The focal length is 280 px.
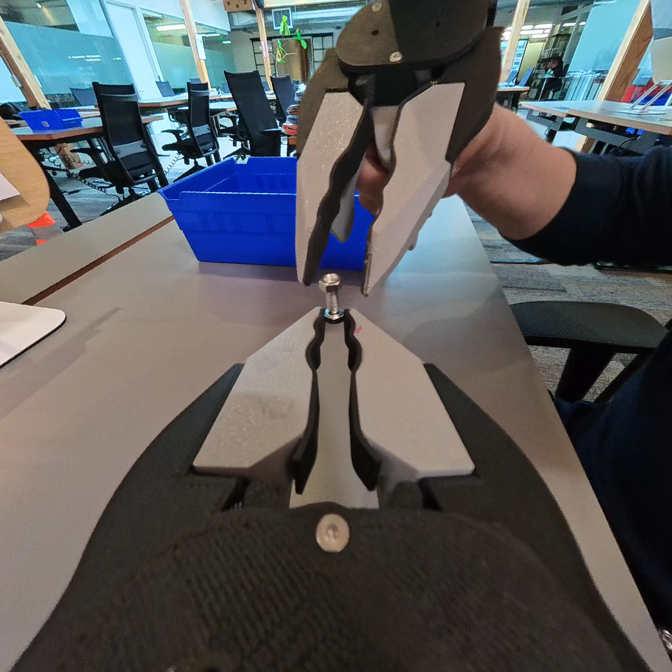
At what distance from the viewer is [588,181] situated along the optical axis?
26.0 centimetres

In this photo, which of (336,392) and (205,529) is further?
(336,392)

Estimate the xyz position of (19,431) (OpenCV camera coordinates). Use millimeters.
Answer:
(-252, 76, 225)

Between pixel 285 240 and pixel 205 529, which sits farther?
pixel 285 240

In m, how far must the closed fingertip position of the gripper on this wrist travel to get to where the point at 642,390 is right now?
0.317

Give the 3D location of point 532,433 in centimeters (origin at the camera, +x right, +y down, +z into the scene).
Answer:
(14.6, 7.2, 20.9)

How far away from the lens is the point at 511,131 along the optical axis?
0.703 feet

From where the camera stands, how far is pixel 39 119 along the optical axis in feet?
6.774

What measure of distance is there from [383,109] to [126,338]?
0.319 metres

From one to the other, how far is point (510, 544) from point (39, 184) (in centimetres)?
44.2

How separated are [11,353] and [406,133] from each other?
1.352 ft

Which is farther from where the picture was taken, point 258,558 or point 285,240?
point 285,240

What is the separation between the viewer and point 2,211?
255 millimetres

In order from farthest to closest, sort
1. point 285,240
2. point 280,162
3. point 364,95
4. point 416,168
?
point 280,162
point 285,240
point 364,95
point 416,168

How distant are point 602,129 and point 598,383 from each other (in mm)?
1867

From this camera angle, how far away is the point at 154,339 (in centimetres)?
30.1

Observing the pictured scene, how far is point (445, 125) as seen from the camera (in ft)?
0.398

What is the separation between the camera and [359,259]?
377mm

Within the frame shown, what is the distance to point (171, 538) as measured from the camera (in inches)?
2.06

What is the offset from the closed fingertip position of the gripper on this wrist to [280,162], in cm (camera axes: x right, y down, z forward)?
(-9.8, -29.2, 34.6)

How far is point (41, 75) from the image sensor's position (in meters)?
4.258

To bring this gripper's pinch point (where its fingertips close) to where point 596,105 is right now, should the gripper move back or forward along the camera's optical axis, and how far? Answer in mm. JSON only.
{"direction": "forward", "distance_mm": 2125}

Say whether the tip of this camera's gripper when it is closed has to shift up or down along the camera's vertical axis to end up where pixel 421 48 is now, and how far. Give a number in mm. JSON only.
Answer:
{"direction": "up", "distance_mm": 118}

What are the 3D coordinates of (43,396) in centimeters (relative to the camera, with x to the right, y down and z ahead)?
(-25.9, 5.3, 25.0)

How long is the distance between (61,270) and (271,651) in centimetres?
57.9

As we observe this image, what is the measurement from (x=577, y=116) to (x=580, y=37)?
14.329 feet

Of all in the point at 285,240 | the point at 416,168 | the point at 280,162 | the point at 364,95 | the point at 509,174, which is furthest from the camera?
the point at 280,162
